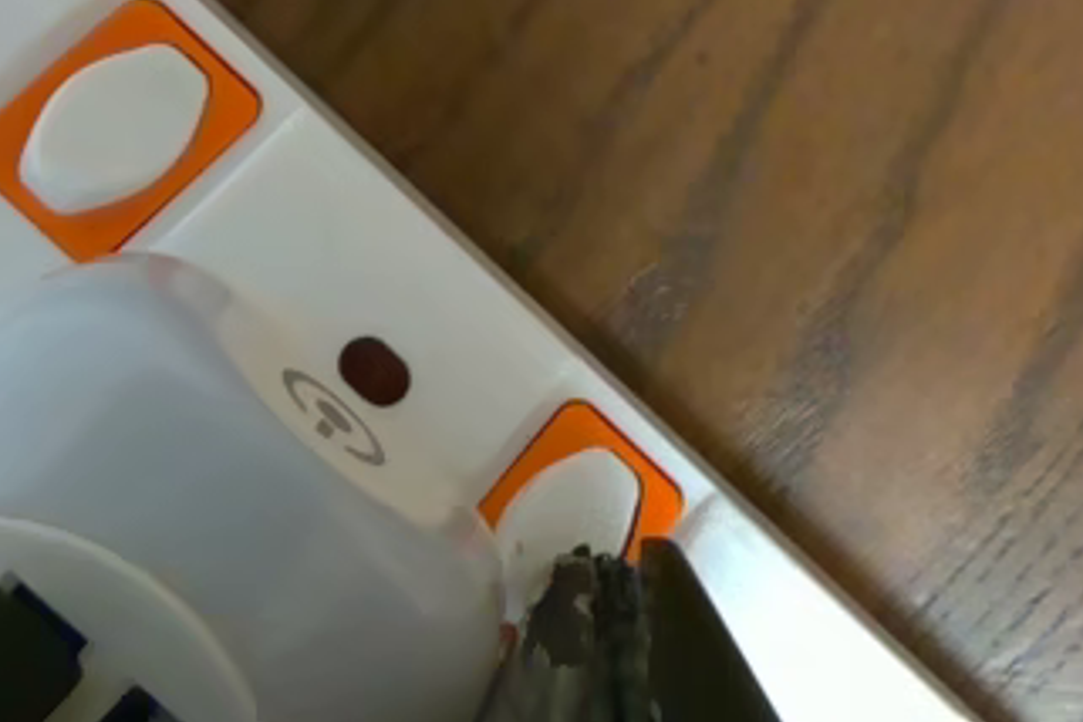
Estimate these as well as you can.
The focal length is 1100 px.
grip width for the orange switch at column 96, row 146 = 2.2 centimeters
